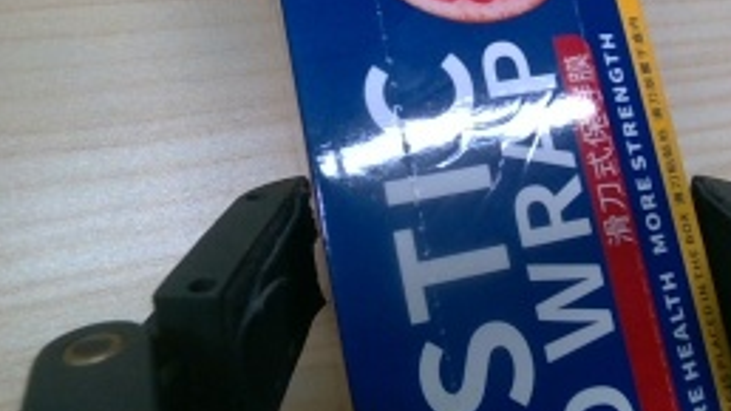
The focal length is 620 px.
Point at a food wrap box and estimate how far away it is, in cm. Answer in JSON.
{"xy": [536, 358], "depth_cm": 6.8}
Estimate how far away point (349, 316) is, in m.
0.07
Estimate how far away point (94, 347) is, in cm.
6.3
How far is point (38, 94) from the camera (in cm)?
11.7
